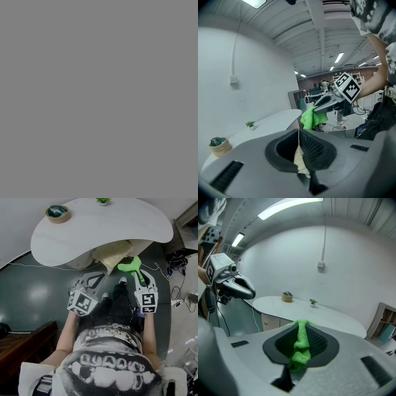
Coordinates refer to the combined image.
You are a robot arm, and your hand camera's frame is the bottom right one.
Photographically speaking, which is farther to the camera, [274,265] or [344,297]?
[274,265]

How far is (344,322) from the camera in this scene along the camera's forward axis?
41.0 centimetres

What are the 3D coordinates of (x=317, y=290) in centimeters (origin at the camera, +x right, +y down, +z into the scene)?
(29.9, -9.4, 81.8)

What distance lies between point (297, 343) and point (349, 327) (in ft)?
1.74

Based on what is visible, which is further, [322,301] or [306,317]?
[322,301]

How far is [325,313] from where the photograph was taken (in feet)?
1.84

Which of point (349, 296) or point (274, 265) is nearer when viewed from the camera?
point (349, 296)

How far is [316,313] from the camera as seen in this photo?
0.55m

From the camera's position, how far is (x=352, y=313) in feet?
2.06

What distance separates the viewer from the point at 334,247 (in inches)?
23.46

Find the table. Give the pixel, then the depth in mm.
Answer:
(325, 314), 547 mm

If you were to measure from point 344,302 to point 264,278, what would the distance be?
1649mm

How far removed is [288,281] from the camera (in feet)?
3.26

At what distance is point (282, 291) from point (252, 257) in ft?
5.97

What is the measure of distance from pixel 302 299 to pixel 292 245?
1.03m

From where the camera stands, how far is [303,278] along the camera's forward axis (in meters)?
0.88

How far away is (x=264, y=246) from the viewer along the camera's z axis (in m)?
1.20

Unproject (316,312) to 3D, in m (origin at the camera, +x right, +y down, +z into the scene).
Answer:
(0.206, 0.165, 0.573)
